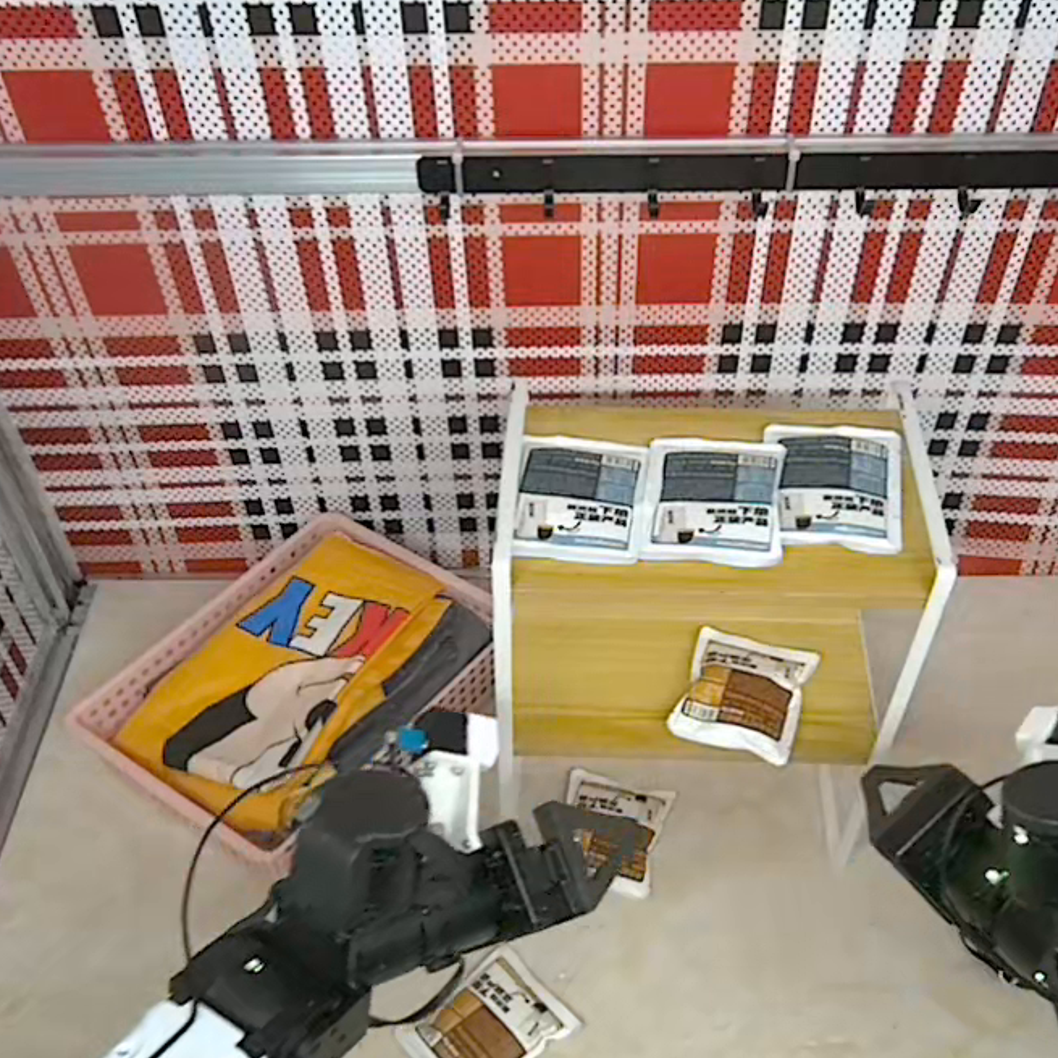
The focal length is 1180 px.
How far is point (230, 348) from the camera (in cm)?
107.5
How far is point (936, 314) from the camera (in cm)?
105.8
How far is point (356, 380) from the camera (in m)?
1.109
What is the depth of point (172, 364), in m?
1.079
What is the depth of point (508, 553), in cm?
75.8
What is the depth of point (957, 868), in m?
0.672
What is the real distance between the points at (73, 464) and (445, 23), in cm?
57.7
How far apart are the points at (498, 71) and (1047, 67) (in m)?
0.409
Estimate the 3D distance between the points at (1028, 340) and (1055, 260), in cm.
7.8
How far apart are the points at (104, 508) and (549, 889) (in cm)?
77.5
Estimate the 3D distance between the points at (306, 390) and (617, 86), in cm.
40.2
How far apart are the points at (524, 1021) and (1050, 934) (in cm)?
43.3
